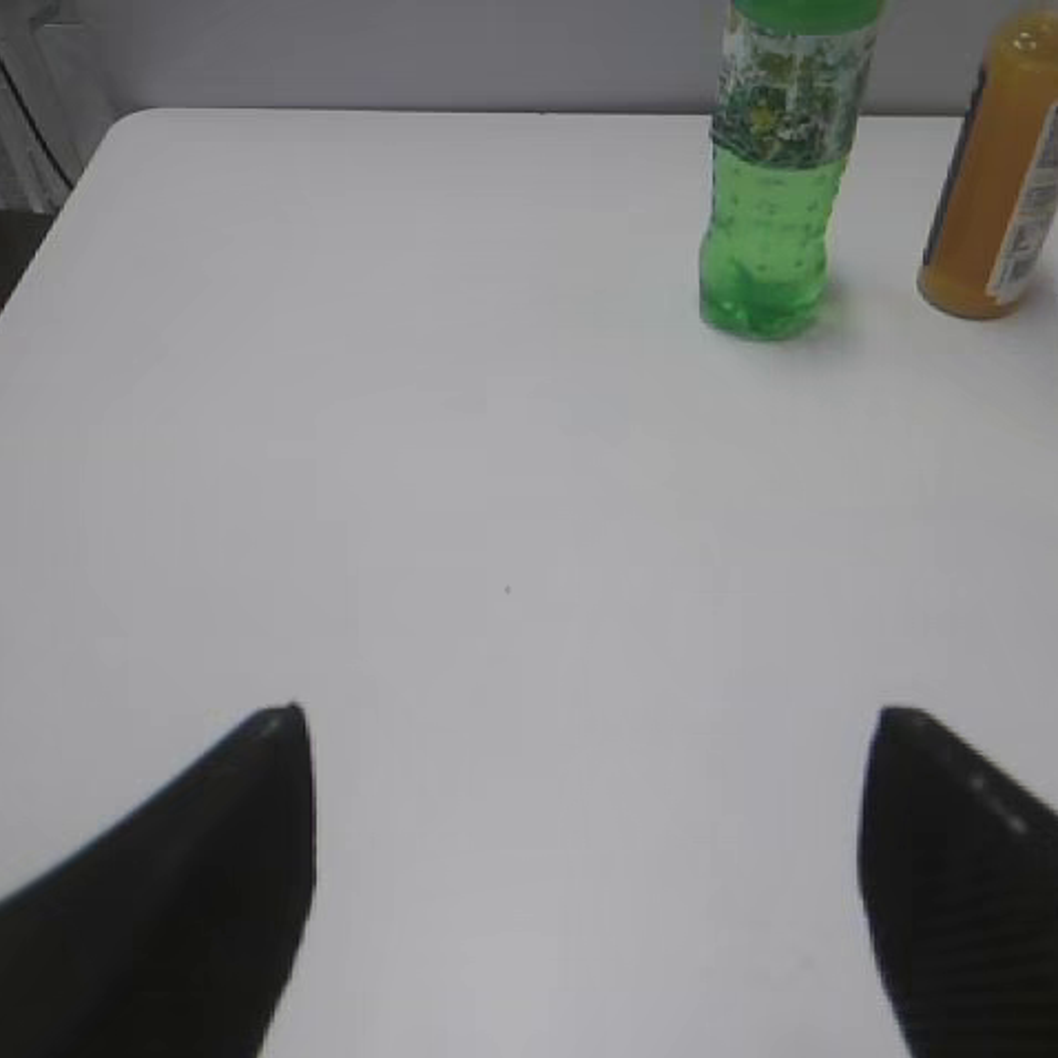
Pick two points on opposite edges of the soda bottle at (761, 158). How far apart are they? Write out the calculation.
Real span ~ 5.2 cm
Endpoints: (712, 148), (842, 175)
Span in pixels = sqrt((842 - 712)**2 + (175 - 148)**2) = 133 px
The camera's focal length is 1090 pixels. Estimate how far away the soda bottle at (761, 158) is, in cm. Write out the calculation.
Depth = focal length * real span / span in pixels = 1090 * 5.2 / 133 = 42.6 cm
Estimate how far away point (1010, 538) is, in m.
0.415
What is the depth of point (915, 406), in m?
0.465
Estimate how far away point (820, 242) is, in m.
0.466
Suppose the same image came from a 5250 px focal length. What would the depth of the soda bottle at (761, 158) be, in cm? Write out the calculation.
Depth = focal length * real span / span in pixels = 5250 * 5.2 / 133 = 205.3 cm
